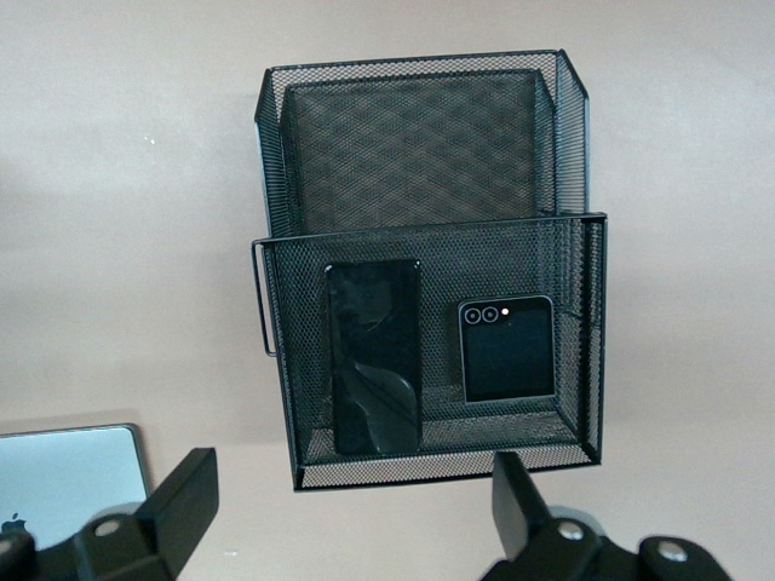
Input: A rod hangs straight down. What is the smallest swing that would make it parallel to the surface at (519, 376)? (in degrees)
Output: 89
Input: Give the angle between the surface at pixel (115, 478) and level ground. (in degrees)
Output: 2
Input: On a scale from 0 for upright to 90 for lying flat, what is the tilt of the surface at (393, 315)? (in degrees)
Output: 89
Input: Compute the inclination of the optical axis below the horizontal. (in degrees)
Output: 78
